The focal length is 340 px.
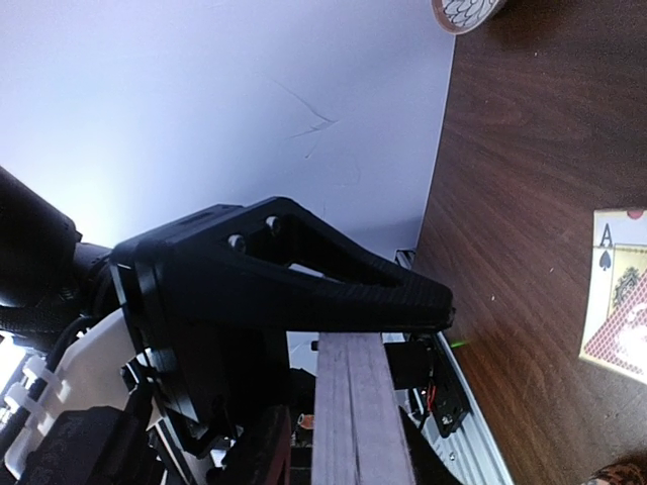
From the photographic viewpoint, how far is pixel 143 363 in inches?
4.11

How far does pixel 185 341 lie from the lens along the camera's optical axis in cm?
9.5

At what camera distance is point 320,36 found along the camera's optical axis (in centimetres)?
41.0

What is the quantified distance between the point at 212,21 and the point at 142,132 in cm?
19.8

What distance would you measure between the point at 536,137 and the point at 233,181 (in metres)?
0.42

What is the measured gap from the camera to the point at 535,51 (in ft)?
0.75

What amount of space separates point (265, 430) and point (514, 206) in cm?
28.1

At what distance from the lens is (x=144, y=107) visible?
0.43 m

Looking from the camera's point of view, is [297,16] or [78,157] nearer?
[297,16]

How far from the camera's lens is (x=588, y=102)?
178 mm

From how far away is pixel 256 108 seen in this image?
45.6cm

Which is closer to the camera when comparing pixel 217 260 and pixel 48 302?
pixel 217 260

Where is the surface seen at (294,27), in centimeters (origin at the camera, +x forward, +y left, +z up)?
(40.2, 4.6, 28.7)

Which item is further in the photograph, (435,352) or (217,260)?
(435,352)

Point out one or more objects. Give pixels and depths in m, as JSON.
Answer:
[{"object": "ace", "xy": [619, 272], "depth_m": 0.143}]

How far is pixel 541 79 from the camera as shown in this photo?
22.6 centimetres

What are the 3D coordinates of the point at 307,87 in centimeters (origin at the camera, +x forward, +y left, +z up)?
(44.5, 2.9, 21.2)

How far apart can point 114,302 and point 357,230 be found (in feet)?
1.53
